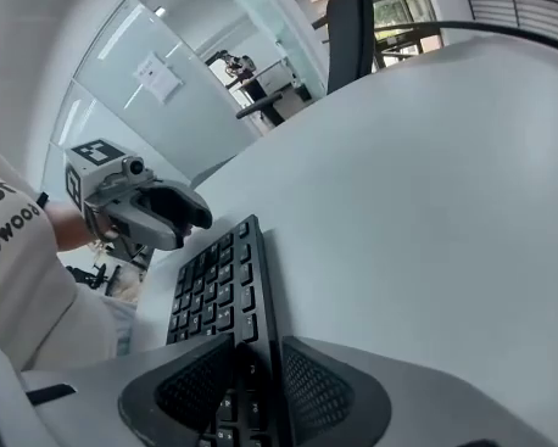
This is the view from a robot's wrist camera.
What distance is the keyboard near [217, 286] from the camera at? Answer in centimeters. Around 13.5 cm
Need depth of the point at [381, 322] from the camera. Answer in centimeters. Around 8.8 cm
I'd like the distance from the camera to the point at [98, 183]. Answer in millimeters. Around 163 mm
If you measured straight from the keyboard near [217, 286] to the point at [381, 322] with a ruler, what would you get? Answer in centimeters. Around 11.8 cm
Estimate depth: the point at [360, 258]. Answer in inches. Around 4.6 in
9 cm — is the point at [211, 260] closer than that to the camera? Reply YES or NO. NO
